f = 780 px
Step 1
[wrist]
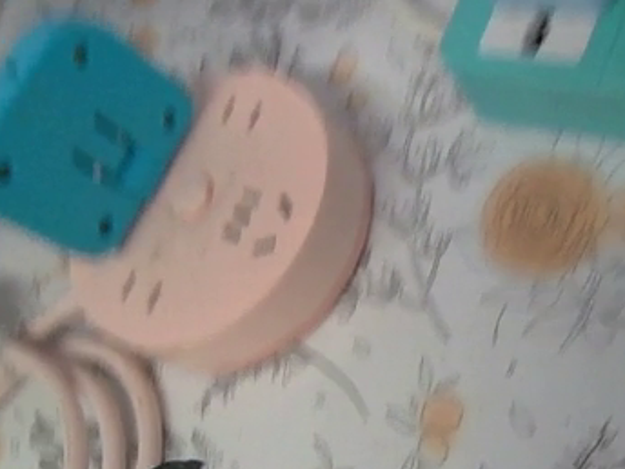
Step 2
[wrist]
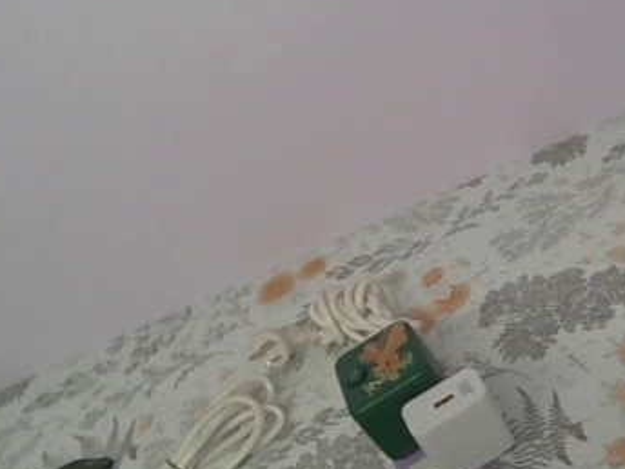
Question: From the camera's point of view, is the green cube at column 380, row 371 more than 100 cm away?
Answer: no

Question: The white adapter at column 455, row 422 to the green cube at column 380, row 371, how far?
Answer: 6.0 cm

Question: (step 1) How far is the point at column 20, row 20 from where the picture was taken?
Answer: 38.3 cm

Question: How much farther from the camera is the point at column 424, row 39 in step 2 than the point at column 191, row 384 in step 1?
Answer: 38.6 cm

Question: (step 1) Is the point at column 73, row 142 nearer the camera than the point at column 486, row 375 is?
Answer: no

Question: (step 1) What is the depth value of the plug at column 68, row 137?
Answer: 24.9 cm

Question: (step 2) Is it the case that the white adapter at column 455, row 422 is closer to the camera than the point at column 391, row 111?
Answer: yes

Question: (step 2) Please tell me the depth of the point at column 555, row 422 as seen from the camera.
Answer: 49.6 cm

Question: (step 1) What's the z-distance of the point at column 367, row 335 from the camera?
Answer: 24.4 cm

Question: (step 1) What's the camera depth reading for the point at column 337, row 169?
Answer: 24.6 cm

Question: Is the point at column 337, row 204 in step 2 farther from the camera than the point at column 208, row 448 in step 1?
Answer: yes

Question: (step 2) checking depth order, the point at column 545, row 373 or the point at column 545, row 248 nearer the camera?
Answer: the point at column 545, row 373

